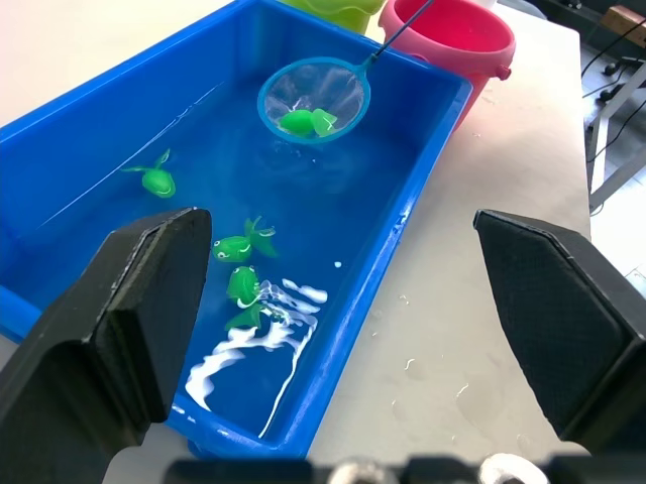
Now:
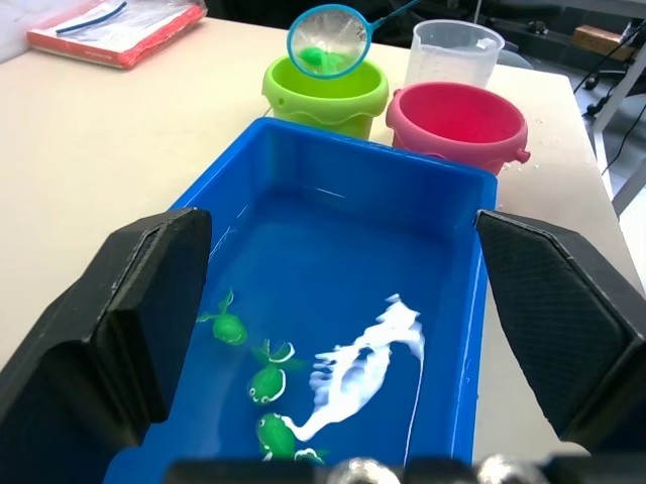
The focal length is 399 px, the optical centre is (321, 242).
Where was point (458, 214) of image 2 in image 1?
[431, 120]
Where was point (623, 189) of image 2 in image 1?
[612, 177]
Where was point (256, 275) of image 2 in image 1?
[225, 143]
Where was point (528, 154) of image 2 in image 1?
[509, 71]
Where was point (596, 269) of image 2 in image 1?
on the gripper
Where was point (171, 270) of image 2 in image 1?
on the gripper
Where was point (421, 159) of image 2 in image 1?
[404, 57]
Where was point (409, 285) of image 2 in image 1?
[370, 177]
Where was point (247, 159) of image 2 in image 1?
[233, 29]
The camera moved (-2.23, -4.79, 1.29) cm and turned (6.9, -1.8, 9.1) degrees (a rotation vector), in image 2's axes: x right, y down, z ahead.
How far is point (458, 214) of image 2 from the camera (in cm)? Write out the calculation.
In image 1: (431, 120)
Lens distortion: small
Without the rotation = (431, 120) rotated by (-6.9, 1.8, -9.1) degrees = (424, 154)
Disparity in y = 154 - 214 = -60 px
Pixels from centre = 154 - 242 = -88 px
Depth = (focal length * move down - pixels from centre * move ahead) / disparity = (399 * (-4.79) - (-88) * 1.29) / (-60) = (-1911.21 - (-113.52)) / (-60) = -1797.69 / (-60) = 30.0 cm
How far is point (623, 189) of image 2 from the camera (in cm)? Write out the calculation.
In image 1: (612, 177)
Lens distortion: too large to triangulate
Depth by eye: about 134.9 cm
